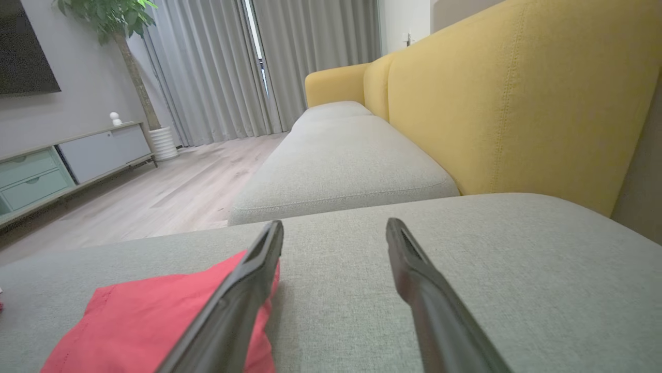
Can you tell how far point <225, 147> is from the camera?
=> 3.08 m
Guess how far point <605, 244> is from the lens.
=> 0.27 m
Give the depth of point <71, 34> relative to the camera.
=> 2.17 m
